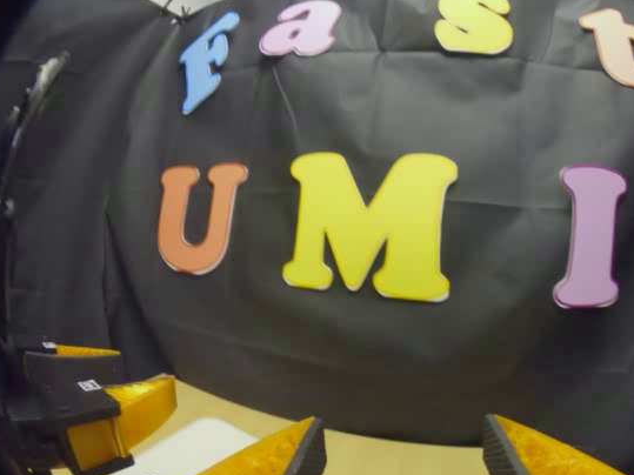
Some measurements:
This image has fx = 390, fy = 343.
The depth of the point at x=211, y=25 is 1.16 m.
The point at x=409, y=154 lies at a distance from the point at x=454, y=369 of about 0.53 m.
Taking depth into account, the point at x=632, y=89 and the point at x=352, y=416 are 1.14 m apart.
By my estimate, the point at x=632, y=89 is 0.63 m from the camera.
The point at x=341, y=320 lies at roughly 0.82 m from the camera.
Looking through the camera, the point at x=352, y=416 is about 0.82 m away.
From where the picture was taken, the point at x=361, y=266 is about 0.81 m away.
